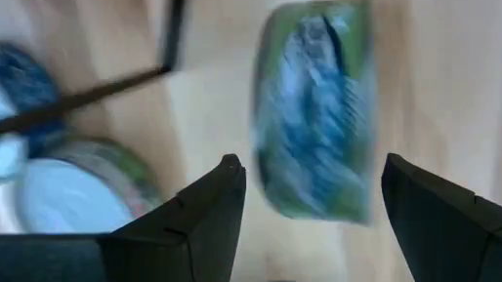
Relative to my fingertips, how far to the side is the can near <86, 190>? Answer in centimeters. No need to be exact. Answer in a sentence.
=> Relative to the jaws, the side-to-side position of the can near <86, 190> is 13 centimeters to the left.
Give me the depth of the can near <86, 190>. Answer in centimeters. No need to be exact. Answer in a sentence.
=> The image puts the can near <86, 190> at a depth of 19 centimeters.
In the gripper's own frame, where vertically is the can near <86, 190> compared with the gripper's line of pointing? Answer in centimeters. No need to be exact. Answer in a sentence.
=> To line the gripper up with the can near <86, 190> in its own frame, it must move 5 centimeters down.
